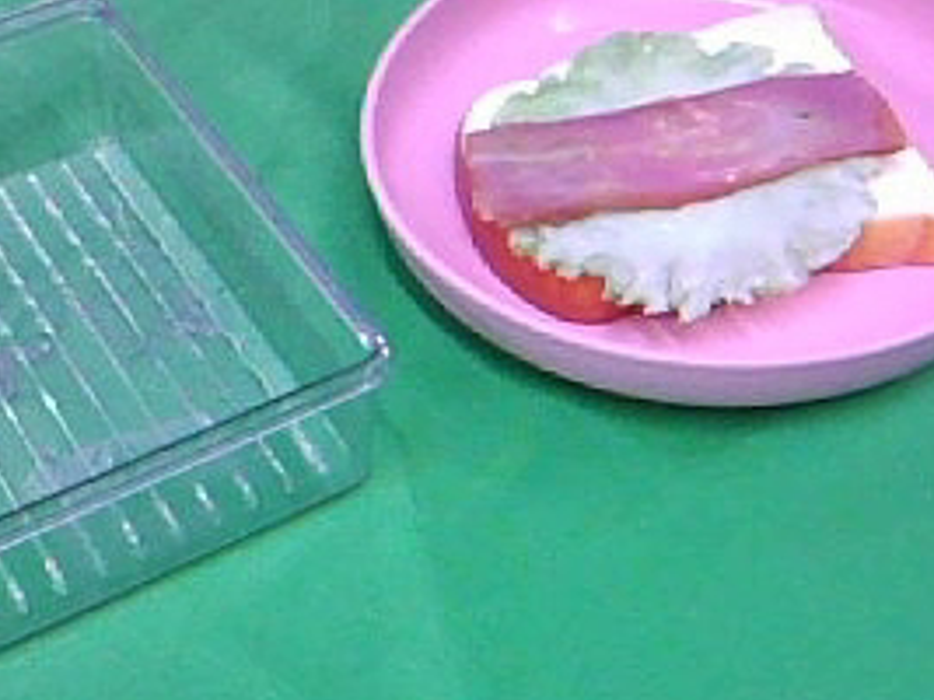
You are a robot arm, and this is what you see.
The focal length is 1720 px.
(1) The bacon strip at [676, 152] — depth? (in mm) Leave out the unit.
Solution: 503
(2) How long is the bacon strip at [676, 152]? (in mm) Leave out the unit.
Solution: 126
